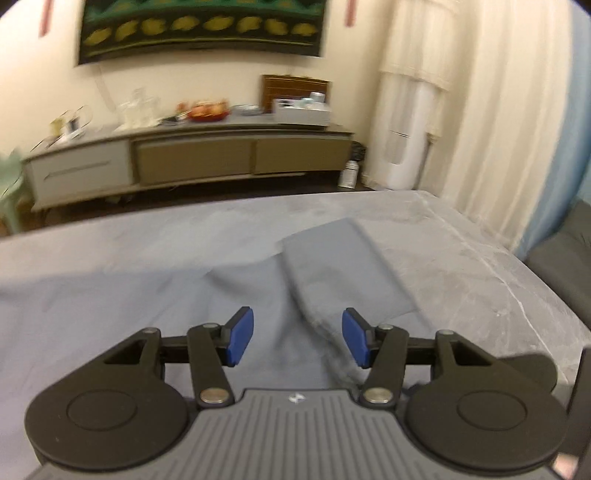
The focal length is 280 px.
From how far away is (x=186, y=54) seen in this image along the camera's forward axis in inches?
46.34

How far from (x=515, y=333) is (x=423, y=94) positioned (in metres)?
1.624

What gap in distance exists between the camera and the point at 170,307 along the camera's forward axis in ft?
0.895

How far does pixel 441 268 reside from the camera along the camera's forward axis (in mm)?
394

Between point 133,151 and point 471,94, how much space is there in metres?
1.950

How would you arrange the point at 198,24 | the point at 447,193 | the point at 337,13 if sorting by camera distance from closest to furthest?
the point at 198,24 < the point at 337,13 < the point at 447,193

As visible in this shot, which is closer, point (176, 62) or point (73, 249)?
point (73, 249)

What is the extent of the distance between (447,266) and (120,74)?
1723 millimetres

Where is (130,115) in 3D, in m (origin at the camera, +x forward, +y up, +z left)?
(1.076, 0.668, 0.835)

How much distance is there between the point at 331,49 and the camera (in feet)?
4.812

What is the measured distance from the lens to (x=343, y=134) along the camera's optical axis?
1.473m

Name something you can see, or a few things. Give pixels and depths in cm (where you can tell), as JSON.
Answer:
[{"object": "white appliance", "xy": [406, 133], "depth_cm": 156.8}, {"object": "dark seat", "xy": [562, 266]}, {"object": "long low sideboard", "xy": [207, 159], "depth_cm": 125.7}, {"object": "garment", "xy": [111, 303]}]

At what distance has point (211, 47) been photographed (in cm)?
114.7

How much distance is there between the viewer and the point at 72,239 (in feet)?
1.098

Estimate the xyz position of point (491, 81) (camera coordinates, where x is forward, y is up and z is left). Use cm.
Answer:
(112.9, 102.8, -118.4)

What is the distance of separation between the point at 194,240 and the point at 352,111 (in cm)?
182.4

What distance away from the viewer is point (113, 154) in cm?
105.1

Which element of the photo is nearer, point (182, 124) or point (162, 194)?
point (182, 124)
